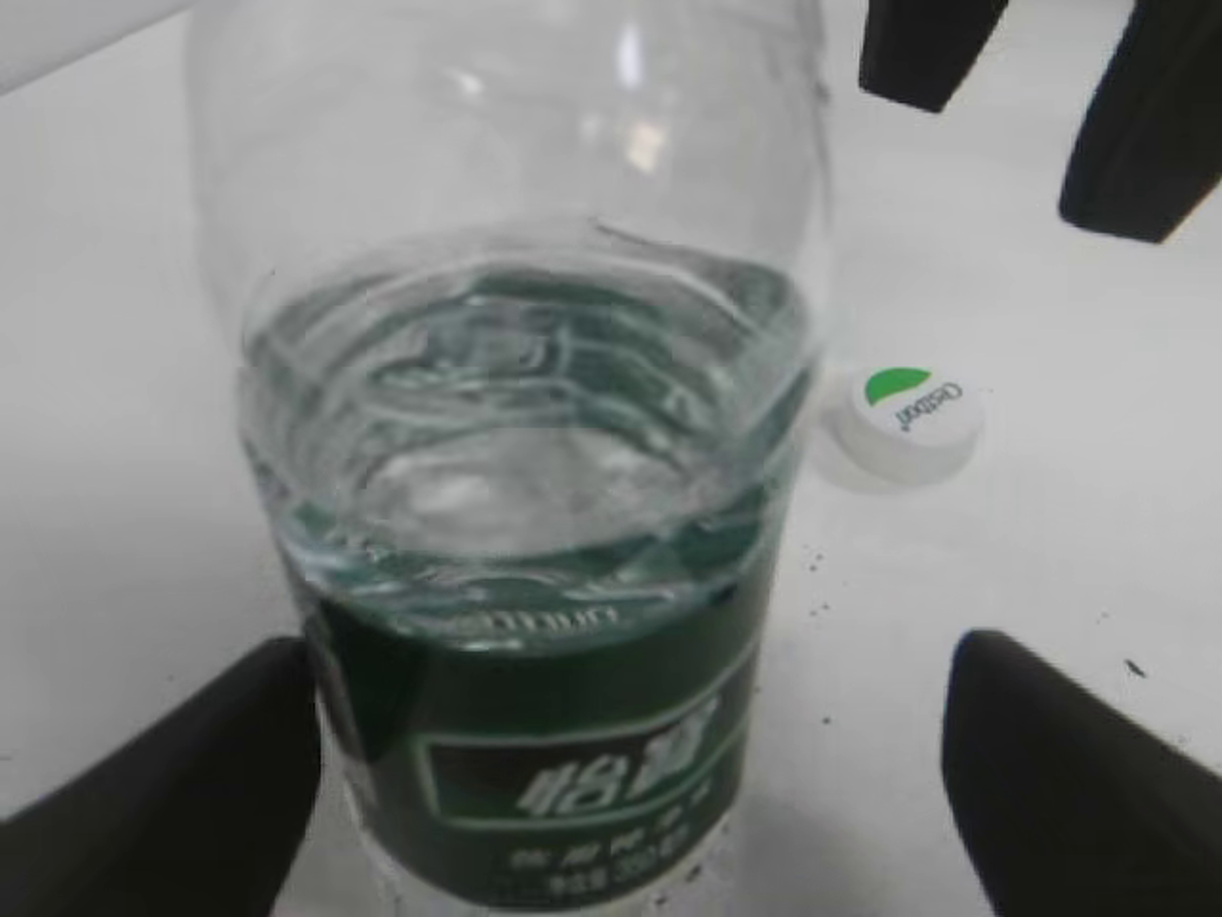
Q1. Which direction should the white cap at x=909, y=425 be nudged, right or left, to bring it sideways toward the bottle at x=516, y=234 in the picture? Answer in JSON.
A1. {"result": "left"}

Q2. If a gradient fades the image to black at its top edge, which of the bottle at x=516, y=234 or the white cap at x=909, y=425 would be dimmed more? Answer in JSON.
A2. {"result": "the bottle"}

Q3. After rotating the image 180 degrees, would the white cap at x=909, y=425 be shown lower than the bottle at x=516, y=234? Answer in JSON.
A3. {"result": "no"}

